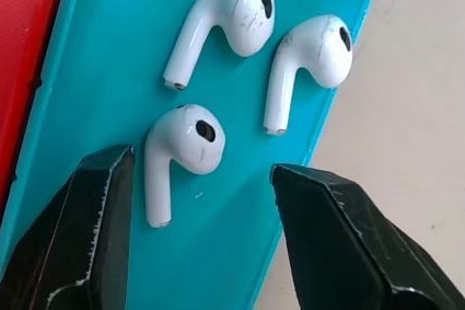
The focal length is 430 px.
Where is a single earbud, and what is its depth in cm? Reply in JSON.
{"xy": [178, 150], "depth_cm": 9.6}
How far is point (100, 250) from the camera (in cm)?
6.3
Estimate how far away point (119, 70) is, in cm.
9.9
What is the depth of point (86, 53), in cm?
9.6
